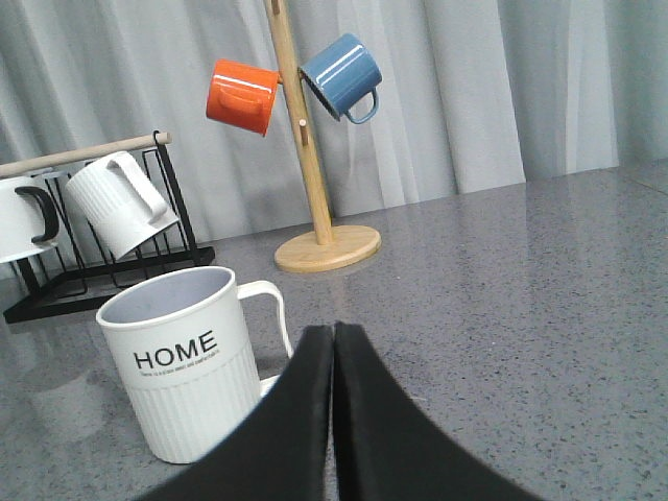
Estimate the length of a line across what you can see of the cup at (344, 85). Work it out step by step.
True span ≈ 7.3 cm
Endpoints: (322, 102), (375, 63)
Apparent span = √((375 - 322)² + (102 - 63)²) = 66 px
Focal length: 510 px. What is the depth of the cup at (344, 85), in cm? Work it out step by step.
Depth = focal length · true span / apparent span = 510 · 7.3 / 66 = 56.4 cm
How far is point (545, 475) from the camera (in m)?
0.251
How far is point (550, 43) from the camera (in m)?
0.689
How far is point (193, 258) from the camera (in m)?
0.679
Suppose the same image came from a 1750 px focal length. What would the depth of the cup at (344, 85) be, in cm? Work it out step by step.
Depth = focal length · true span / apparent span = 1750 · 7.3 / 66 = 193.6 cm
